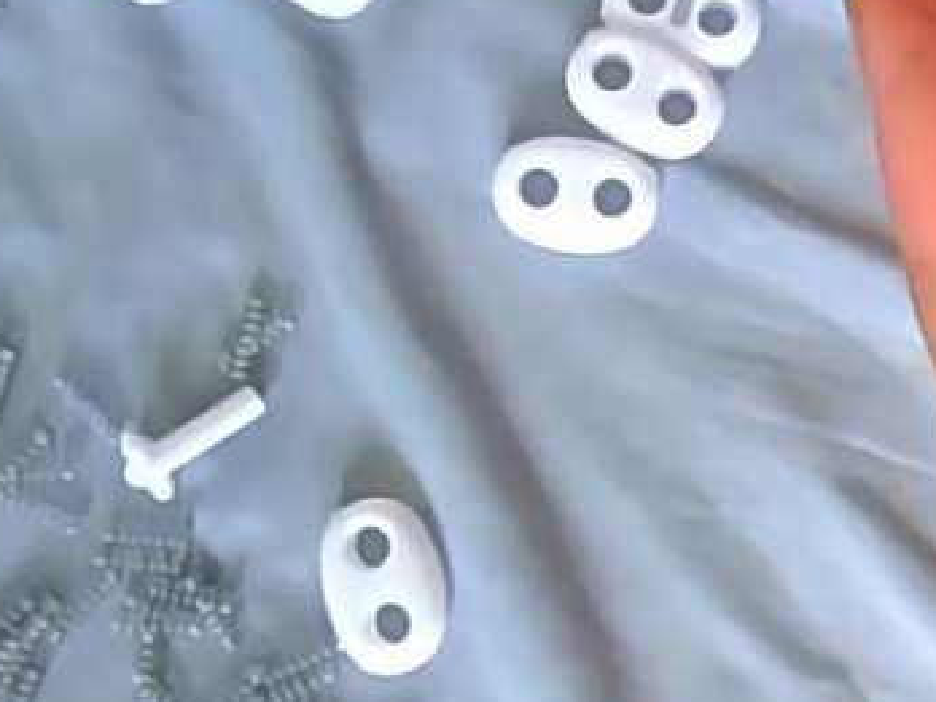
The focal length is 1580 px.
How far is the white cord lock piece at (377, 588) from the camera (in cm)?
20.7
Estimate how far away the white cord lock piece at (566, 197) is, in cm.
21.8
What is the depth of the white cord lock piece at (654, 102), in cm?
22.0
